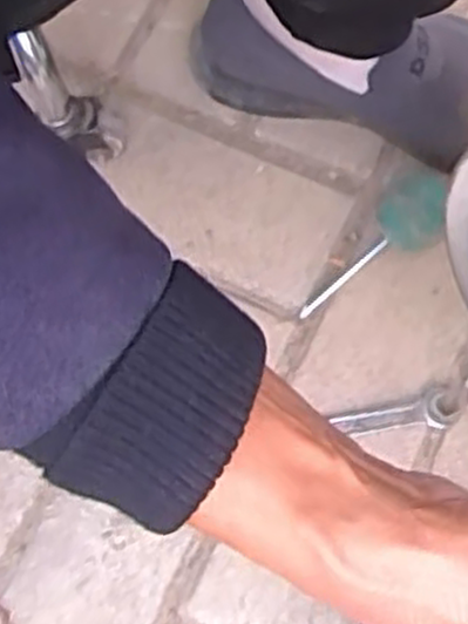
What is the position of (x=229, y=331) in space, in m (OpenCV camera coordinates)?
(-0.001, 0.006, 0.270)

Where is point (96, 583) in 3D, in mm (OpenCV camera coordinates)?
(-80, 159, 540)

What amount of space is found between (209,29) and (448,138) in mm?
172

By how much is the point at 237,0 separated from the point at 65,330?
1.238 feet

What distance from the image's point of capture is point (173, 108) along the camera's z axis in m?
0.642

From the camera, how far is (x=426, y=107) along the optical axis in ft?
1.856

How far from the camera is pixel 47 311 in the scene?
0.239 metres

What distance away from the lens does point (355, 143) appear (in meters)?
0.628

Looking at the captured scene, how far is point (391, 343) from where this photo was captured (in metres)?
0.591

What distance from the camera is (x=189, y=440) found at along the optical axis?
0.248 m

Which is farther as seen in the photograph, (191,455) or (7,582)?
(7,582)

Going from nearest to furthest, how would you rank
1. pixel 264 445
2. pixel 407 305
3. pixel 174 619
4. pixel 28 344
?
pixel 28 344 < pixel 264 445 < pixel 174 619 < pixel 407 305

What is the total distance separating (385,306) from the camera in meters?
0.596

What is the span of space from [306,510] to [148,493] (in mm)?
44

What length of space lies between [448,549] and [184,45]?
49.1 cm

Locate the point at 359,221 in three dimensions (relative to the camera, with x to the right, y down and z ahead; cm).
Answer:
(8.4, -6.1, 61.2)

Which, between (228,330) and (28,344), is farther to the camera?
(228,330)

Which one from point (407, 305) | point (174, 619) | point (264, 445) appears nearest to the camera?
point (264, 445)

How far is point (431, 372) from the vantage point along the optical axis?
58.2cm

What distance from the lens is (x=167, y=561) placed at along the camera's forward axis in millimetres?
541

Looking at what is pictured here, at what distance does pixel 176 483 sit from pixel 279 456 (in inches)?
1.26

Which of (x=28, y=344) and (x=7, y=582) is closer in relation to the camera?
(x=28, y=344)

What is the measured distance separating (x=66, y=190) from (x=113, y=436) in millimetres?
71
